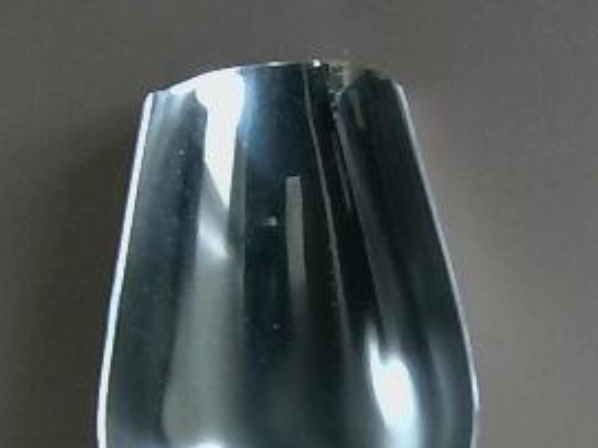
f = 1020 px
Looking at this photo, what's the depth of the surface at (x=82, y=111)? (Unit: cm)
About 31.1 cm
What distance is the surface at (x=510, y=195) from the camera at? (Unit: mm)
About 288 mm
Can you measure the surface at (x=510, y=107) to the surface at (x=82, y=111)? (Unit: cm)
About 12.4 cm
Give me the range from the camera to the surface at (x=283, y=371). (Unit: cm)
About 27.0 cm
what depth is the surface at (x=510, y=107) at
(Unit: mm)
About 288 mm
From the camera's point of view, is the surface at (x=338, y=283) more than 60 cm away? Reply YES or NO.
NO
